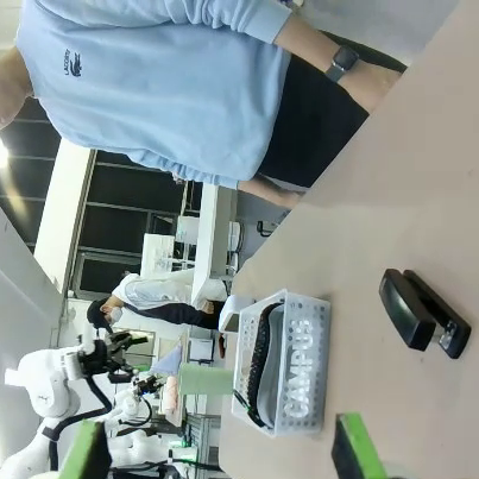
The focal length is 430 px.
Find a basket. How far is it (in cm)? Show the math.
Location: (304, 353)
Edges: (275, 435), (287, 291)
Apparent size = √((287 - 275)² + (435 - 291)²) = 144 px
Physical size ≈ 20.3 cm
Distance from the camera = focal length · physical size / apparent size = 430 · 20.3 / 144 = 60.6 cm
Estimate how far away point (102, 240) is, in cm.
591.7
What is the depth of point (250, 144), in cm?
74.8
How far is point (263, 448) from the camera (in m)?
0.844
